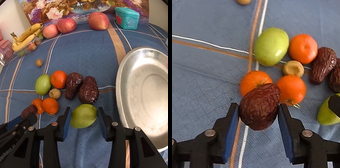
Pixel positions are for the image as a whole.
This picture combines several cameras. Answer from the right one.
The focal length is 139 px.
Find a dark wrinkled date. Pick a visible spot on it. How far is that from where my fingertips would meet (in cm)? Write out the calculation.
Where the fingertips would meet: pixel (256, 105), depth ≈ 13.1 cm
Dark wrinkled date: pixel (260, 106), depth ≈ 10.7 cm
Forward = object depth - fingertip depth = 10.7 - 13.1 = -2.4 cm
Right of the fingertips ≈ 0.3 cm
Down from the fingertips ≈ -0.6 cm
Total distance = sqrt(forward^2 + right^2 + down^2) = sqrt((-2.4)^2 + 0.3^2 + (-0.6)^2) = 2.5 cm
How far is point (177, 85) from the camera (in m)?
0.15
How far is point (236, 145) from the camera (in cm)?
14.2
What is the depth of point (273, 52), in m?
0.15
